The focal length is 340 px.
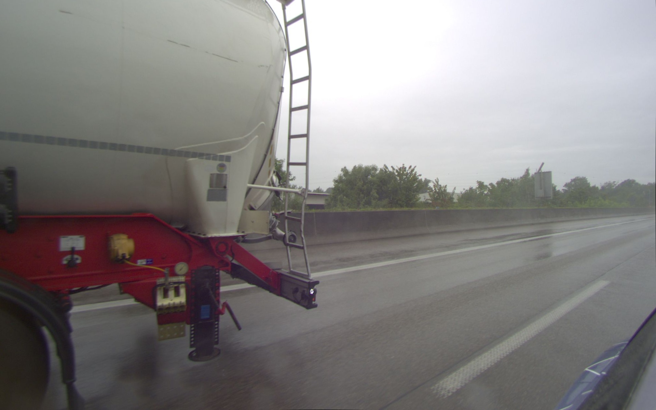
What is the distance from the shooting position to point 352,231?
13125 mm

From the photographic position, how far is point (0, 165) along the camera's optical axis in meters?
1.89

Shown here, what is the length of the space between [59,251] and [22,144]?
650 mm

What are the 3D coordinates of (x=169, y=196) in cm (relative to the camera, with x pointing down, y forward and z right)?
(-4, 260, -118)

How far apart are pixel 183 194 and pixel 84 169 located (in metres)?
0.69

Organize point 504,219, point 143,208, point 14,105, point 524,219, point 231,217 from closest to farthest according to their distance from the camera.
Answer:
point 14,105
point 143,208
point 231,217
point 504,219
point 524,219

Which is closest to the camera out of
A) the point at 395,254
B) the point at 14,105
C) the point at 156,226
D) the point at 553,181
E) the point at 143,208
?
the point at 14,105

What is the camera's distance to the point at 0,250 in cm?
209

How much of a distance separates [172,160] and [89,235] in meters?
0.72

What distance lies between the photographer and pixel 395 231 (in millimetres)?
14553

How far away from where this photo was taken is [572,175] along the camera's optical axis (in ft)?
27.8

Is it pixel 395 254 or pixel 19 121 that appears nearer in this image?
pixel 19 121

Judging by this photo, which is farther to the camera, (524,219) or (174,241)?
(524,219)

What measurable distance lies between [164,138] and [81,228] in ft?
2.56

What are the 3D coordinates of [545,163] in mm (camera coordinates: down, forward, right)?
(-3184, 29600, 19400)

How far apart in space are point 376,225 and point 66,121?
1263 centimetres

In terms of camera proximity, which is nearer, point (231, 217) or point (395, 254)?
point (231, 217)

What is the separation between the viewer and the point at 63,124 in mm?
2048

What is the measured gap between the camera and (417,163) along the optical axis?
90.8ft

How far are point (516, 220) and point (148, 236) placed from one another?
2503 centimetres

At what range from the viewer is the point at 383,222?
1435cm

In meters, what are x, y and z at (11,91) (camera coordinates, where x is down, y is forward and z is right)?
(-0.58, 1.87, -1.72)

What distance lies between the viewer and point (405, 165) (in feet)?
90.7
